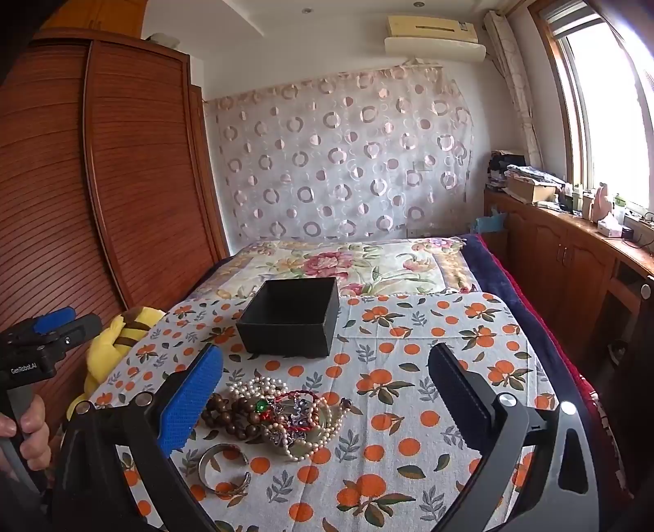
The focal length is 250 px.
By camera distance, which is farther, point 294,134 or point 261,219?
point 261,219

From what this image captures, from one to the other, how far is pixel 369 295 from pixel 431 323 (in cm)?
61.9

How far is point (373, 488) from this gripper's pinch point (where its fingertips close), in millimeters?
160

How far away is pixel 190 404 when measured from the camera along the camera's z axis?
0.234 ft

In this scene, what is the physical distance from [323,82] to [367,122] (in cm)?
52.8

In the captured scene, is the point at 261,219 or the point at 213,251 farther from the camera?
the point at 261,219

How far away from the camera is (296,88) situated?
5.653 ft

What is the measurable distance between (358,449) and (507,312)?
0.321 metres

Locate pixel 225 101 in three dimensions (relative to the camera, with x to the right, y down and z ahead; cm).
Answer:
(-94.8, -165.6, 182.6)

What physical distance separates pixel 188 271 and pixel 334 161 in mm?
1463

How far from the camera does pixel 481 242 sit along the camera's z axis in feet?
4.044

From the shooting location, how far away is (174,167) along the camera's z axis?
1055mm

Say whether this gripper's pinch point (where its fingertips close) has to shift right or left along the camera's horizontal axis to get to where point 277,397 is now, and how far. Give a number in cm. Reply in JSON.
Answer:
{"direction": "left", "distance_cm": 5.6}

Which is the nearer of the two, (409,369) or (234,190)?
(409,369)

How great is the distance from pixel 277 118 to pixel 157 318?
195.7 centimetres

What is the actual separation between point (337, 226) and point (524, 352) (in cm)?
205.8

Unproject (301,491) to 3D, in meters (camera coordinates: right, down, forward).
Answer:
(-0.022, 0.195, 0.166)

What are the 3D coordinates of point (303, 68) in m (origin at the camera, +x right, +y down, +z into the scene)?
(-0.193, -1.828, 1.650)

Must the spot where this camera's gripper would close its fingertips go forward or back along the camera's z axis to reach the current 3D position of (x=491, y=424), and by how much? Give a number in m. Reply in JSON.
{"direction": "back", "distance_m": 0.078}

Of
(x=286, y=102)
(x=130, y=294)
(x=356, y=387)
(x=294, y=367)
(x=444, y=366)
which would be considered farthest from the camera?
(x=286, y=102)

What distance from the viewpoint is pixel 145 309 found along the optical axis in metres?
0.628

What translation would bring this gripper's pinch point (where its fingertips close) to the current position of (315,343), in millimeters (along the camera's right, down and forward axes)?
(-15, 50, 190)

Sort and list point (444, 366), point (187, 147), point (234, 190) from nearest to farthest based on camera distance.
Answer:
point (444, 366), point (187, 147), point (234, 190)

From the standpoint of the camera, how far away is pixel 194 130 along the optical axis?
1.151 m

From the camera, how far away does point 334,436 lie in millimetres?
220

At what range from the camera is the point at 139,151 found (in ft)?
2.614

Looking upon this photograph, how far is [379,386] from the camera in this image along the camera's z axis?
272 mm
